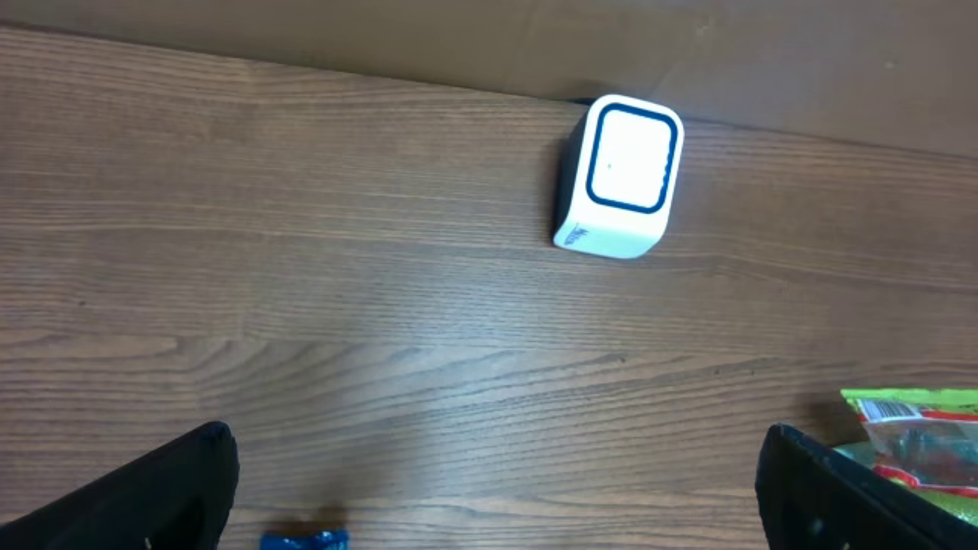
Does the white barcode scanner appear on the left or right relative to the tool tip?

Right

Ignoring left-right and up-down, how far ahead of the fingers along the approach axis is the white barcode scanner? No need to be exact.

349 mm

